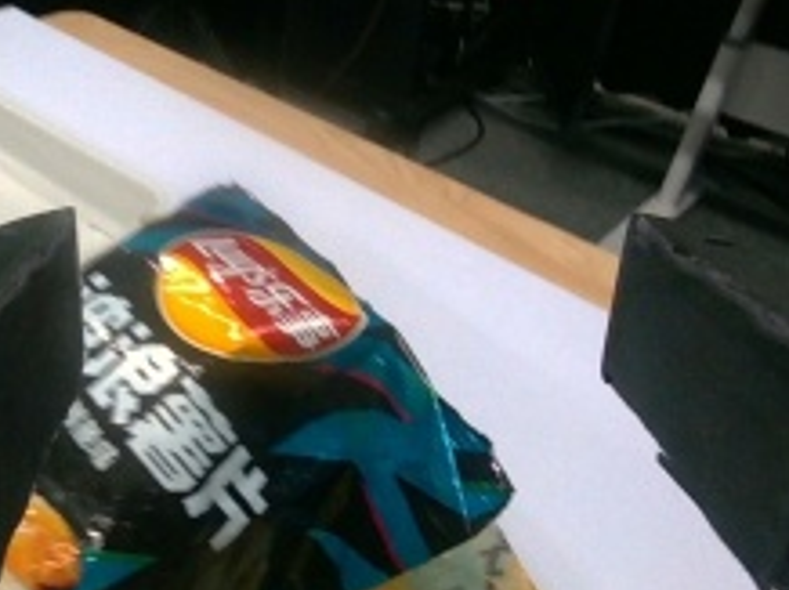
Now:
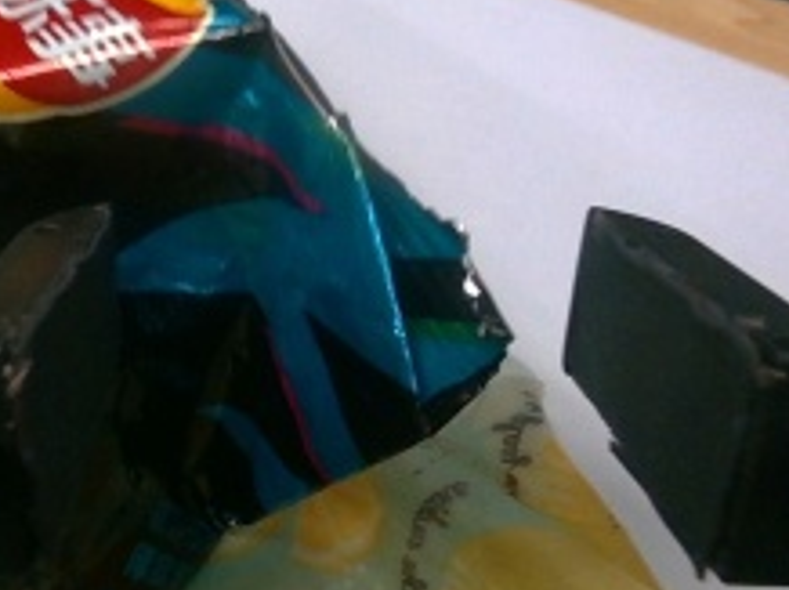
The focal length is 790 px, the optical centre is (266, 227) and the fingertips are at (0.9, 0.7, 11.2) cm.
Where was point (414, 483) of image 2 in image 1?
[432, 586]
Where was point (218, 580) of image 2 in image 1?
out of view
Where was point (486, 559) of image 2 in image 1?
out of view
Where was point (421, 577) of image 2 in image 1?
out of view
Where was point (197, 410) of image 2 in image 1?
[307, 532]
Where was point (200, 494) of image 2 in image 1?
out of view
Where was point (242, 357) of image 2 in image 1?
[343, 499]
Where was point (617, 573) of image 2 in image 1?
out of view
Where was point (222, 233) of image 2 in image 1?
[346, 426]
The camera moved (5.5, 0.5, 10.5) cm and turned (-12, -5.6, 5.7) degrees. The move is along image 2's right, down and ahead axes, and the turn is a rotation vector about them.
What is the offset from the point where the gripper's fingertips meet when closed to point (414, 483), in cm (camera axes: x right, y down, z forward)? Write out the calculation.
Match in image 1: (432, 586)
Lens distortion: small
With the camera's turn undone = (432, 586) rotated by (12, 5.6, -5.7) degrees = (526, 387)
Disparity in x = 526 - 414 = 112 px
Pixels from centre = 526 - 266 = 260 px
Depth = (focal length * move right - pixels from centre * move ahead) / disparity = (790 * 5.5 - 260 * 10.5) / 112 = (4345 - 2730) / 112 = 1615 / 112 = 14.4 cm
Right of the camera = (x - centre x) * depth / focal length = (414 - 266) * 14.4 / 790 = 2.7 cm
Down from the camera = (y - centre y) * depth / focal length = (483 - 227) * 14.4 / 790 = 4.7 cm
From the fingertips = (right, down, depth) - fingertips = (2.7, 4.7, 14.4) - (0.9, 0.7, 11.2) = (1.8, 4.0, 3.2) cm
Would closing now pinch that exact spot? no
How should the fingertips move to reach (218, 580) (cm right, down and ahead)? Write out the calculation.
Match in image 1: out of view, so can't triangulate
Estimated depth: about 15.6 cm
Right of the camera = (x - centre x) * depth / focal length = (218 - 266) * 15.6 / 790 = -0.9 cm
Down from the camera = (y - centre y) * depth / focal length = (580 - 227) * 15.6 / 790 = 7.0 cm
From the fingertips = (right, down, depth) - fingertips = (-0.9, 7.0, 15.6) - (0.9, 0.7, 11.2) = (-1.8, 6.3, 4.4) cm
Would closing now pinch that exact spot? no
